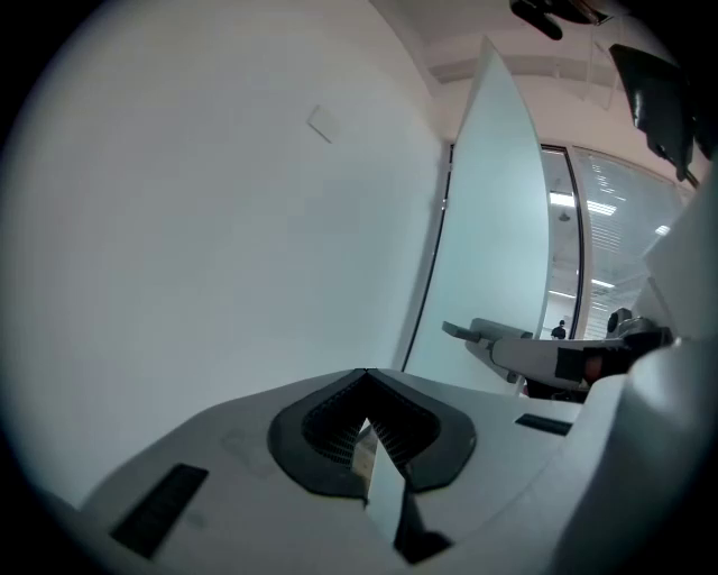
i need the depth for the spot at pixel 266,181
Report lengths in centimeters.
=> 30.6 centimeters
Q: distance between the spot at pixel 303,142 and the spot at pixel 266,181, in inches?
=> 5.9 inches
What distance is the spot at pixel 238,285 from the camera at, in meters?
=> 0.314 meters
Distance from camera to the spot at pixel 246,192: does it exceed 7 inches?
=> yes
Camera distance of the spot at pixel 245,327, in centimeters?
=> 34.0 centimeters
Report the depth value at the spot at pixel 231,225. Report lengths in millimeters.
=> 278 millimeters
